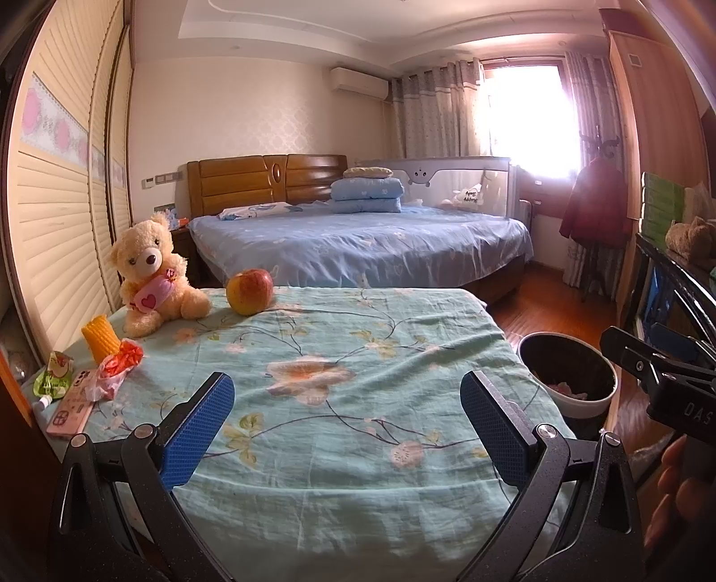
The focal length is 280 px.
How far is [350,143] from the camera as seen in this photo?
2.96 m

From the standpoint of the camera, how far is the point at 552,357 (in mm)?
401

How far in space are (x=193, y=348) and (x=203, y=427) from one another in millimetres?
358

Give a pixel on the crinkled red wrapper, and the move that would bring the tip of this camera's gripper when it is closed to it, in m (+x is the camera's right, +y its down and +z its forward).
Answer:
(117,368), offset (-0.307, 0.066, 0.141)

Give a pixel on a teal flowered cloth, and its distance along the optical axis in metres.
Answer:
(358, 385), 0.305 metres

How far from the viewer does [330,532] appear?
0.473ft

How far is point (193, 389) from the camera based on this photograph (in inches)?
11.47

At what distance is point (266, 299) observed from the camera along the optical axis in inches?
19.11

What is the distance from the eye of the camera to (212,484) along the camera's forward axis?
176 millimetres

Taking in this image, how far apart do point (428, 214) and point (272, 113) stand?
192.0 centimetres

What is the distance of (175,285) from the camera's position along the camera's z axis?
447 mm

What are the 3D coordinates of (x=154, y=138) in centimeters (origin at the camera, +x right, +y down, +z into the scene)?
(-170.3, -140.1, 173.5)

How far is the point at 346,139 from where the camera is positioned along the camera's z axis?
2910 mm

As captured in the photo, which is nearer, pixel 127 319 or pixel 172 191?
pixel 127 319

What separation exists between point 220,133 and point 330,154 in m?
1.26

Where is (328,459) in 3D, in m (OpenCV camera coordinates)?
(-0.014, 0.145, 0.212)

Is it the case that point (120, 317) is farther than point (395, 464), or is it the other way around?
point (120, 317)

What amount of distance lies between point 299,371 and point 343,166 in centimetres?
302.0

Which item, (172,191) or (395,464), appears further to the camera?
(172,191)
